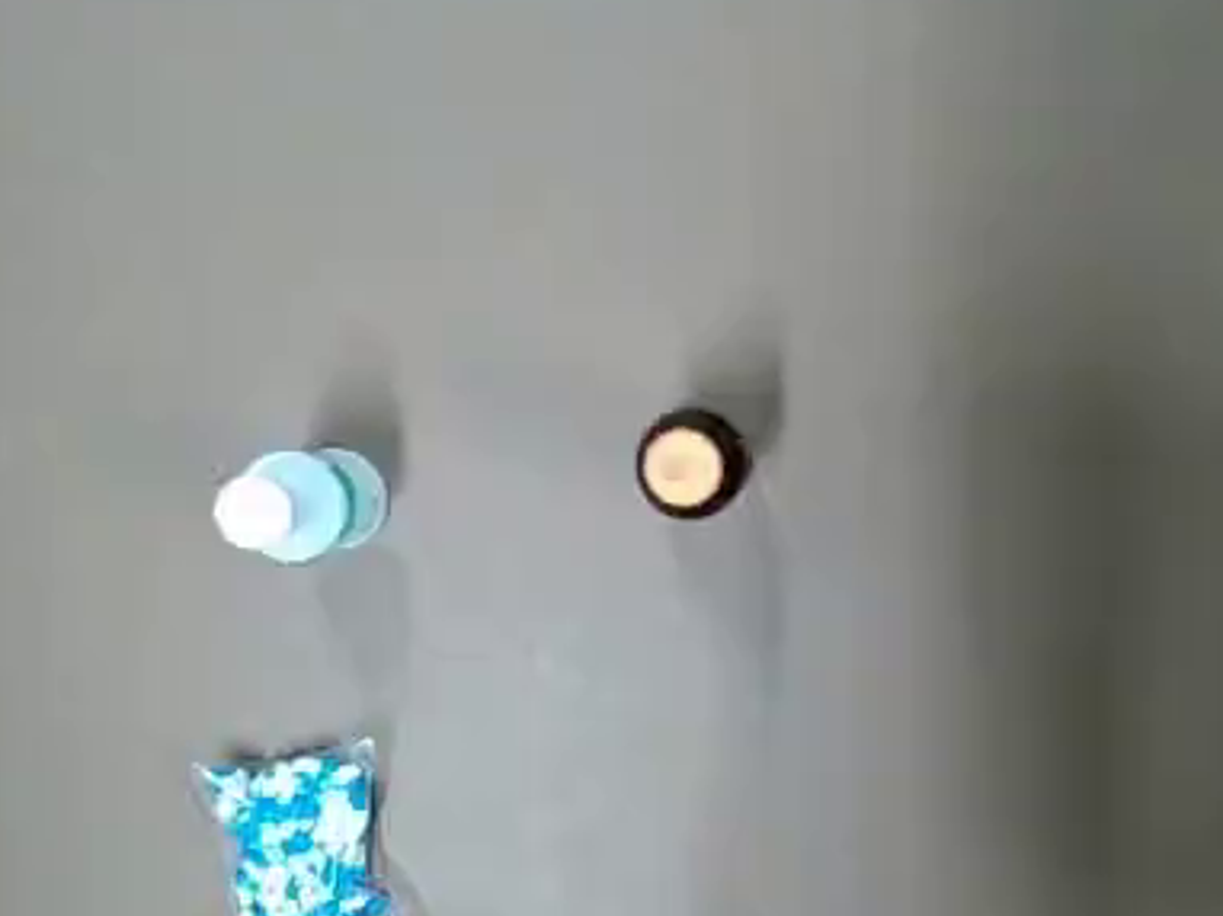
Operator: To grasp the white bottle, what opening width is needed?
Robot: 45 millimeters
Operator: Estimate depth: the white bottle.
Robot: 499 millimeters
